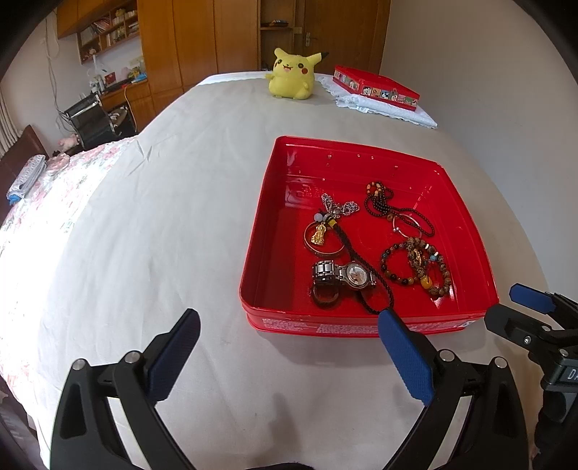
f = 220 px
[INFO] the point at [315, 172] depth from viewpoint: 30.7 cm
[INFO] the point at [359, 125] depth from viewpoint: 45.4 cm
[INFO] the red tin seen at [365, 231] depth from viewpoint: 26.6 cm
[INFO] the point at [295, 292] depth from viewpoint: 21.9 cm
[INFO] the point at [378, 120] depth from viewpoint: 48.8 cm
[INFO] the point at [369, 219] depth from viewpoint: 27.9 cm
